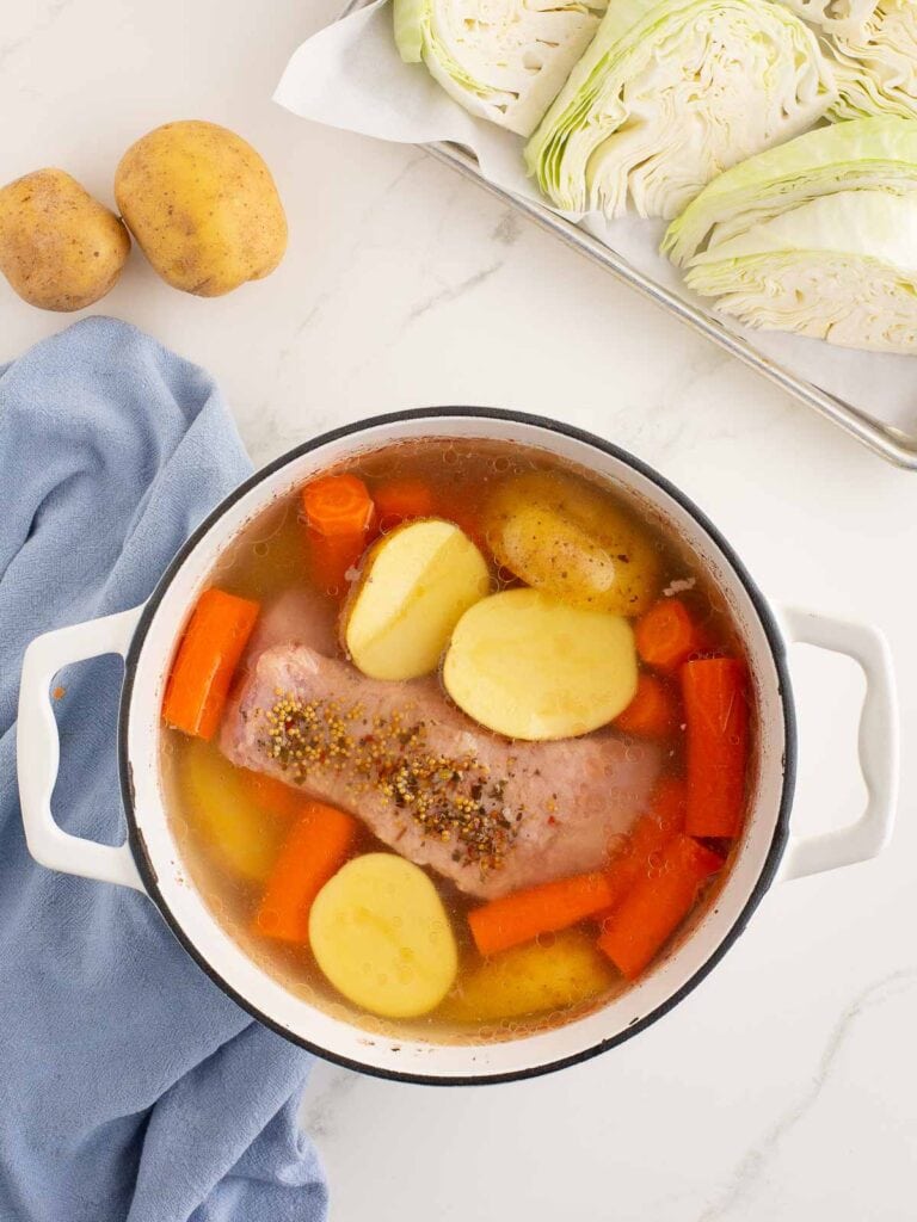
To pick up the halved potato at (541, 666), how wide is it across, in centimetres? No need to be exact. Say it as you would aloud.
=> Six centimetres
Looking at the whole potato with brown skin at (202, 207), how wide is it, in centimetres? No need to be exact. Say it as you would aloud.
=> Eight centimetres
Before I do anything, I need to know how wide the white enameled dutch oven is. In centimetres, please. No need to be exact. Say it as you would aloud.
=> Twenty-five centimetres
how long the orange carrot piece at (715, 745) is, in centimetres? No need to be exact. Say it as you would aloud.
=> Seven centimetres
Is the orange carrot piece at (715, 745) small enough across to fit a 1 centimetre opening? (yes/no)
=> No
